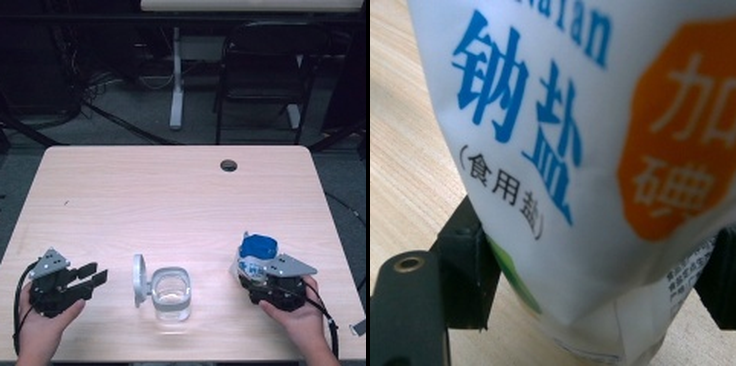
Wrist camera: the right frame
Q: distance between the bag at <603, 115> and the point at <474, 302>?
Approximately 56 millimetres.
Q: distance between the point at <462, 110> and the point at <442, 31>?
Approximately 12 millimetres.
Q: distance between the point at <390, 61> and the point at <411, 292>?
Approximately 205 millimetres.
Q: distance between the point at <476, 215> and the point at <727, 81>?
Approximately 62 millimetres.
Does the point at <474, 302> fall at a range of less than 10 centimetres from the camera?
yes
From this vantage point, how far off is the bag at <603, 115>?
I'd estimate 42 millimetres.
